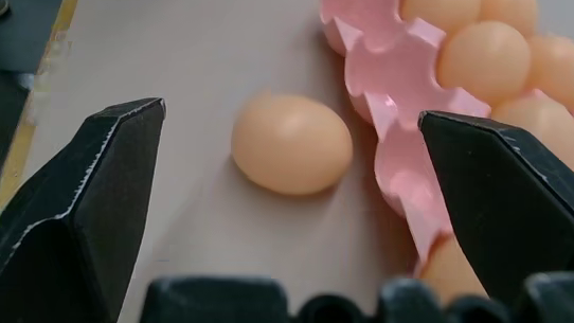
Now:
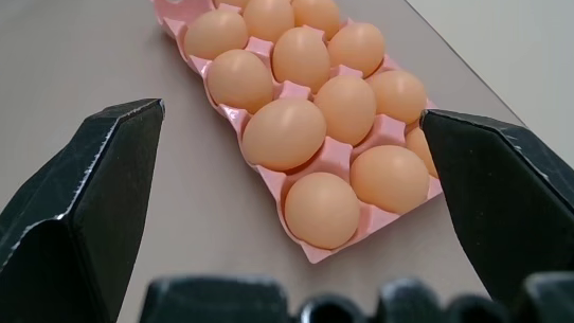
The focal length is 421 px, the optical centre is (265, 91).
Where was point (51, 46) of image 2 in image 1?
[169, 8]
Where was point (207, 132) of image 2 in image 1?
[351, 209]
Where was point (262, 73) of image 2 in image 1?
hidden
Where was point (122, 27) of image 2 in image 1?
[265, 6]
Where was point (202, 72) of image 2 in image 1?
[380, 124]
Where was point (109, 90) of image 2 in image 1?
[229, 97]
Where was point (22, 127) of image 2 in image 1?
hidden
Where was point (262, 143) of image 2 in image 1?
hidden
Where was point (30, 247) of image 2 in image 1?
on the gripper
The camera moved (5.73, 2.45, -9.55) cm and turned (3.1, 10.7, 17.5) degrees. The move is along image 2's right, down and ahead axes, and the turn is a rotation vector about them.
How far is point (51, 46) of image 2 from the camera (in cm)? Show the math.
In image 1: (169, 8)
Lens distortion: small
Corrected for the turn = (169, 8) rotated by (-3.1, -10.7, -17.5) degrees = (65, 73)
Disparity in y = 73 - 46 = 27 px
Pixels from centre = 73 - 91 = -18 px
Depth = (focal length * move down - pixels from centre * move ahead) / disparity = (421 * 2.45 - (-18) * (-9.55)) / 27 = (1031.45 - 171.9) / 27 = 859.55 / 27 = 31.8 cm
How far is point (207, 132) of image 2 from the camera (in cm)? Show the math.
In image 1: (351, 209)
Lens distortion: small
Corrected for the turn = (351, 209) rotated by (-3.1, -10.7, -17.5) degrees = (307, 211)
Disparity in x = 307 - 207 = 100 px
Pixels from centre = 307 - 265 = 42 px
Depth = (focal length * move right - pixels from centre * move ahead) / disparity = (421 * 5.73 - 42 * (-9.55)) / 100 = (2412.33 - (-401.1)) / 100 = 2813.43 / 100 = 28.1 cm
